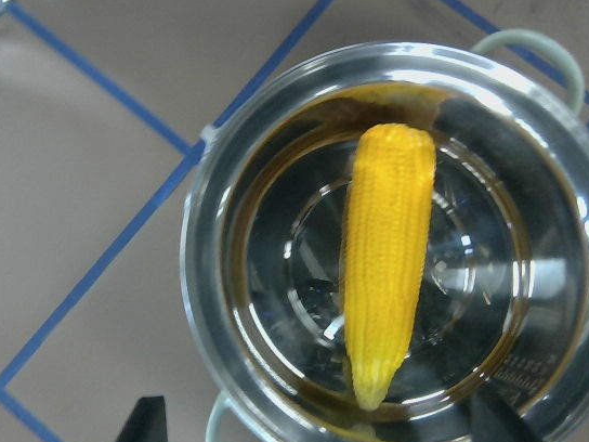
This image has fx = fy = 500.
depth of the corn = 29.4 centimetres
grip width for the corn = 4.7 centimetres
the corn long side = 17.3 centimetres
